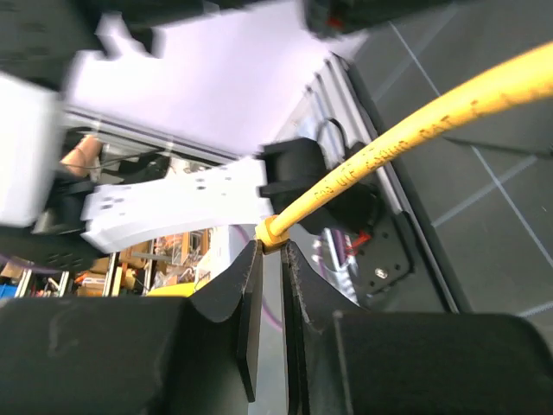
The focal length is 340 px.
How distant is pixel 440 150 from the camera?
337 mm

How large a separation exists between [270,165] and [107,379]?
1.072 ft

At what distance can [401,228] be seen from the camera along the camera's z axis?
1.178 feet

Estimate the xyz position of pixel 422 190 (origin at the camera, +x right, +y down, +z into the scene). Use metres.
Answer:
(0.149, -0.017, 0.349)

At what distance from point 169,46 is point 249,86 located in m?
0.151

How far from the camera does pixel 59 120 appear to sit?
246 mm

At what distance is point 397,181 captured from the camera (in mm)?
380

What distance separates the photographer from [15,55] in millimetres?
188

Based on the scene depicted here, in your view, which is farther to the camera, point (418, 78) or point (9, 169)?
point (418, 78)

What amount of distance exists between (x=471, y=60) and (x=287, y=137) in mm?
375

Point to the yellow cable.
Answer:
[406,130]

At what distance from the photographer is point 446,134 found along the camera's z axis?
13.14 inches

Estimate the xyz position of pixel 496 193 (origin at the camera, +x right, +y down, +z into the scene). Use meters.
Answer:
(0.183, -0.012, 0.281)

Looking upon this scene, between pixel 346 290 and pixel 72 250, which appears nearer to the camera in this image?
pixel 72 250

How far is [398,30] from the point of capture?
1.385 feet

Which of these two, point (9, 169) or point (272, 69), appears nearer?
point (9, 169)

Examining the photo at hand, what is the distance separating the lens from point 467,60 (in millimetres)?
327

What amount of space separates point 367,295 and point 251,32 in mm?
439
